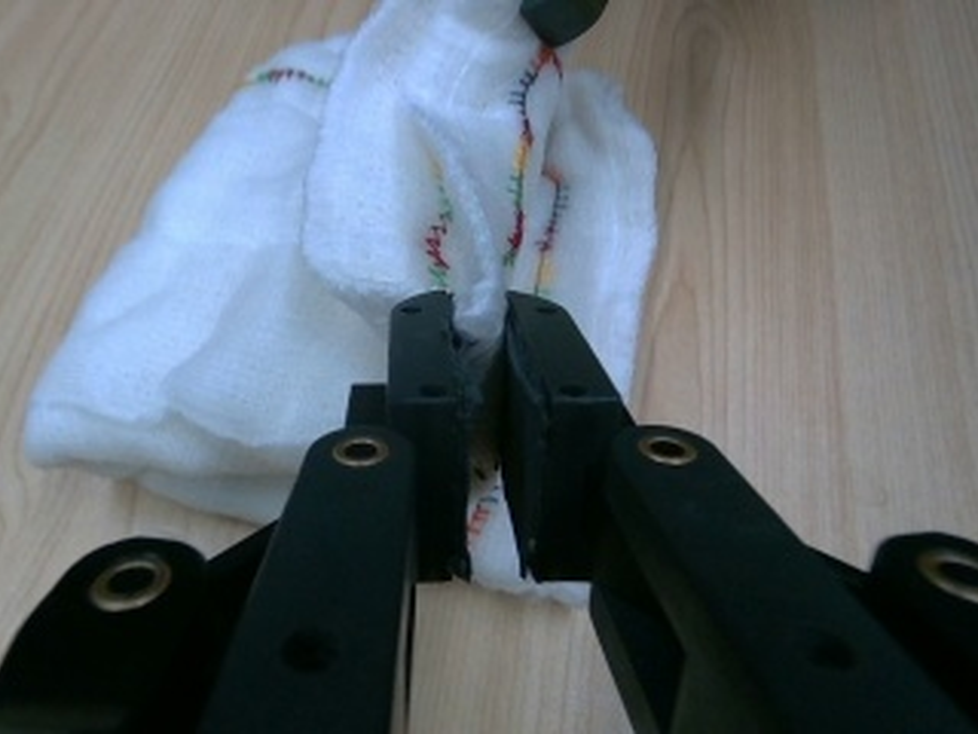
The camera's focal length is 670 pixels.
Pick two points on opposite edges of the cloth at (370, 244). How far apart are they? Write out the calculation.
True size ≈ 16.2 cm
Endpoints: (49, 361), (650, 143)
Size in the image = √((650 − 49)² + (361 − 143)²) = 639 px
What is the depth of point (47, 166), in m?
0.22
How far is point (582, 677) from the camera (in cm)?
13.5
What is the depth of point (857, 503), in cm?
14.7
